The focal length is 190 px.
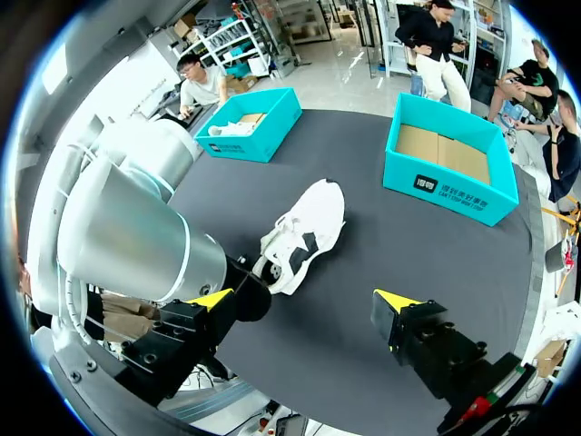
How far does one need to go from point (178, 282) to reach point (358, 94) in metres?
2.529

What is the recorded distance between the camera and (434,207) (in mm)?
423

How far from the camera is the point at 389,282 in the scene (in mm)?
394

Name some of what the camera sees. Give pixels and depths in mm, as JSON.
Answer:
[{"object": "white shoe", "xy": [305, 228], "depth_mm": 403}]

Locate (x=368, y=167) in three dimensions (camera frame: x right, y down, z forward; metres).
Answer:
(0.187, -0.165, 0.526)

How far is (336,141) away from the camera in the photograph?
602 mm

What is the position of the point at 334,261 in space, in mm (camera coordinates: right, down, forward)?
(72, 91, 452)

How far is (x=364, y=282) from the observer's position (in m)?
0.412

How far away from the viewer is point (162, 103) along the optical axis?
8.755 ft

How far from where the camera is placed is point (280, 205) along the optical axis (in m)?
0.561

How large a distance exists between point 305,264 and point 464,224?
1.422 ft

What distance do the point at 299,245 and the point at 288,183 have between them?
26.3 centimetres

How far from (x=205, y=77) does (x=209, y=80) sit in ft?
0.167

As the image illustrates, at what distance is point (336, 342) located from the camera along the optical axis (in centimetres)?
37.3

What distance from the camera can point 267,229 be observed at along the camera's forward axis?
21.33 inches

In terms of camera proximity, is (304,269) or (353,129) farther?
(353,129)

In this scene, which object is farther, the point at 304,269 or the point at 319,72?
the point at 319,72

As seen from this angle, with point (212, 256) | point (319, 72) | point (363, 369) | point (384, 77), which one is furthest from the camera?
point (319, 72)
